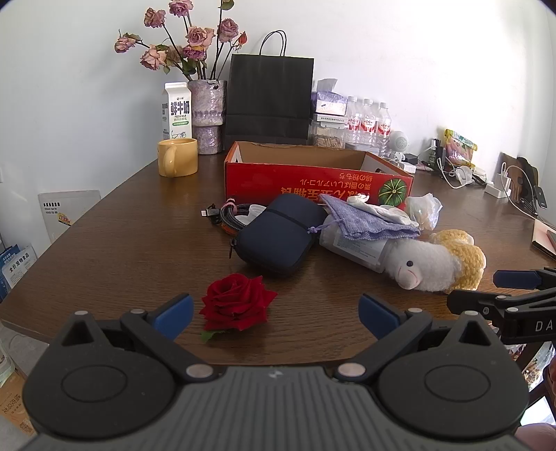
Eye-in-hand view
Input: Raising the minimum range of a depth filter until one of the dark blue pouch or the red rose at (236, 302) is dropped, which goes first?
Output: The red rose.
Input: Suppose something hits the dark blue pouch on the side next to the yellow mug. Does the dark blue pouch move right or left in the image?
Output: Right.
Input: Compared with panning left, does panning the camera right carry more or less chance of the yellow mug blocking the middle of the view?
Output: Less.
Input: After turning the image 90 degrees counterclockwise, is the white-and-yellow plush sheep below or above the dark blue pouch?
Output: Above.
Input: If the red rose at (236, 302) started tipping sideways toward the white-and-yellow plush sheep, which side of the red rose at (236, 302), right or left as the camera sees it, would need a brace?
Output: Right.
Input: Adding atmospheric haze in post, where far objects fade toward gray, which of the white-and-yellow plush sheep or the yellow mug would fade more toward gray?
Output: The yellow mug.
